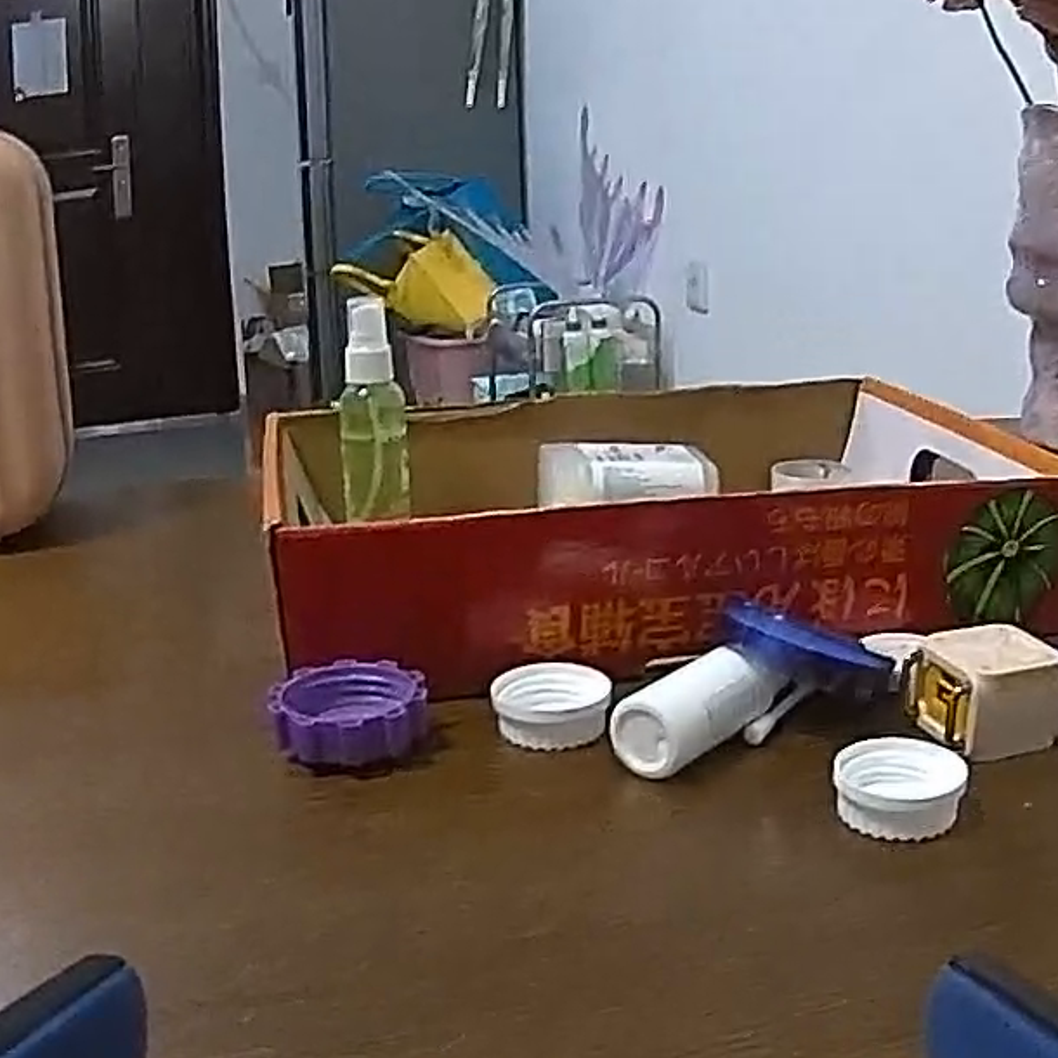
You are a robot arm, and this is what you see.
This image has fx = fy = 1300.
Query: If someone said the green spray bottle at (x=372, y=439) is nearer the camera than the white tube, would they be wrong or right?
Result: Wrong
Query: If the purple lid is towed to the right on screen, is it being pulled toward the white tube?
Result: Yes
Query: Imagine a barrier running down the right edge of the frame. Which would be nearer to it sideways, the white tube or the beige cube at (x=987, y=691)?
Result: The beige cube
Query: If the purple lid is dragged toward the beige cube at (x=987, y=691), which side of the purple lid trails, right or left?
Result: Left
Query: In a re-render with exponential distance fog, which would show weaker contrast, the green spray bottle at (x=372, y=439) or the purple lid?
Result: The green spray bottle
